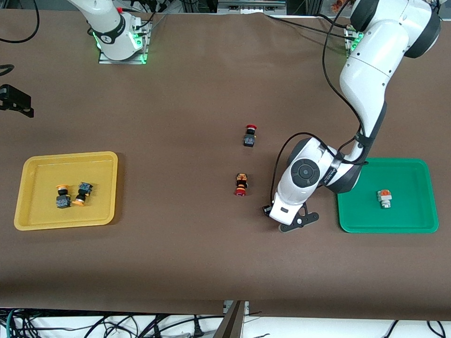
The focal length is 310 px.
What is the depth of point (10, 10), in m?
1.341
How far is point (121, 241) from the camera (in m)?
1.025
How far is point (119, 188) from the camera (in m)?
1.079
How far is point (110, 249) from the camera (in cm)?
101.9
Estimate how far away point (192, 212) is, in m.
1.056
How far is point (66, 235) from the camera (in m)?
1.029
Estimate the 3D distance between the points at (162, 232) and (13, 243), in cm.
49.7
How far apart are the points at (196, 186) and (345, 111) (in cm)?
63.8
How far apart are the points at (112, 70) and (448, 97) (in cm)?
134.6
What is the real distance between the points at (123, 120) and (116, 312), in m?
0.672
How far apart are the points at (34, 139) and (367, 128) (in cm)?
115.2
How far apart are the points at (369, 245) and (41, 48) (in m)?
1.497
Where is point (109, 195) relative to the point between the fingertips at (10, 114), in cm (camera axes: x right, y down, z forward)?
5.2, 21.2, 38.2
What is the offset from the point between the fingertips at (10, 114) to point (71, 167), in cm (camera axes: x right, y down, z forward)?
-10.6, 11.4, 42.8
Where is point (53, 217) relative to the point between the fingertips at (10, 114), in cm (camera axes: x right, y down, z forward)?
-13.3, 28.5, 37.1
